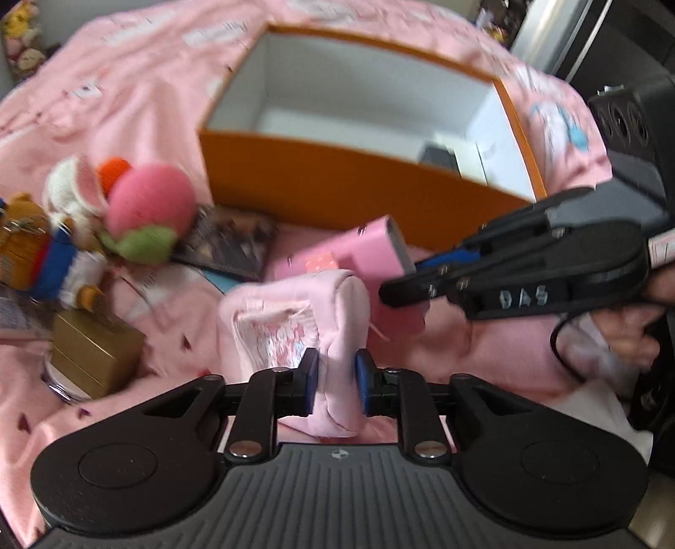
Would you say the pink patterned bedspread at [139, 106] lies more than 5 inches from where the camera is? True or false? True
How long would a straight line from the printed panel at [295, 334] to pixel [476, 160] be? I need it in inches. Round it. A straight line from the printed panel at [295, 334] to pixel [476, 160] would be 13 inches long.
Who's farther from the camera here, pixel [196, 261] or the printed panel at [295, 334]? Depth comparison of pixel [196, 261] and the printed panel at [295, 334]: the farther is pixel [196, 261].
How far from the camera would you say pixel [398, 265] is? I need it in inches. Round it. As far as I can tell, pixel [398, 265] is 7 inches from the camera.
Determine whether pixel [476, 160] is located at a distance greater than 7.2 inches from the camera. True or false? True
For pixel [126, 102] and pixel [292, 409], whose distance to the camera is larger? Of pixel [126, 102] and pixel [292, 409], the one sitting further away is pixel [126, 102].
